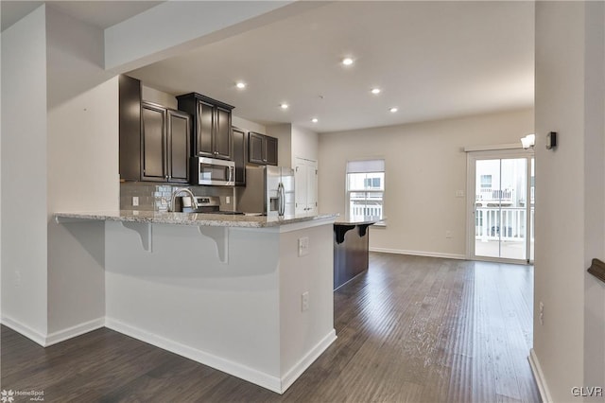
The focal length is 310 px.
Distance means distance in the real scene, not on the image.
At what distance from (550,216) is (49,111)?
11.4 feet

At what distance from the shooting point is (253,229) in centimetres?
192

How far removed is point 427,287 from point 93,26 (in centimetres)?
447

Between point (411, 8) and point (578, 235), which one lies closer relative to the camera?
point (578, 235)

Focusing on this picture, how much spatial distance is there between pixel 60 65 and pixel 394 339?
3.43 m

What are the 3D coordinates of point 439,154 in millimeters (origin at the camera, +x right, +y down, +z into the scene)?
(2611, -895, 6000)

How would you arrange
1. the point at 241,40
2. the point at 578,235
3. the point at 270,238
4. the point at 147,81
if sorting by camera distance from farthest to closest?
the point at 147,81 > the point at 241,40 > the point at 270,238 > the point at 578,235

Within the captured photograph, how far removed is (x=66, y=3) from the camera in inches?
92.6

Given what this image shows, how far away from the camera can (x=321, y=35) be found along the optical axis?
2.81m

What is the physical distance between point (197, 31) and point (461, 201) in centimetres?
531

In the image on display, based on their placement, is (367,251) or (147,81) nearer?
(147,81)

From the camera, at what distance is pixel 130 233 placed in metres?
2.60

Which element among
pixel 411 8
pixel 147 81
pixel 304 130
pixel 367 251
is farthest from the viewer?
pixel 304 130

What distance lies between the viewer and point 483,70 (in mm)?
3570

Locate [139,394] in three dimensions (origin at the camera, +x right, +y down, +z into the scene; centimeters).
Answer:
(-95, 112, 182)

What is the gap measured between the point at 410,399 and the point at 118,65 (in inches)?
130

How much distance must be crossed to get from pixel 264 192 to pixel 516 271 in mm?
4184

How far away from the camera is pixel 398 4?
234cm

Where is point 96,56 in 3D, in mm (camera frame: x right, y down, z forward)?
(-1773, -1252, 2707)

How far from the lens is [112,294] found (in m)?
2.76

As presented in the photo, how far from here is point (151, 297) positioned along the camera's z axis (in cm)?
246

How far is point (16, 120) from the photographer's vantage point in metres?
2.64

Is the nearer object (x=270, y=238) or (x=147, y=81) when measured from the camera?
(x=270, y=238)
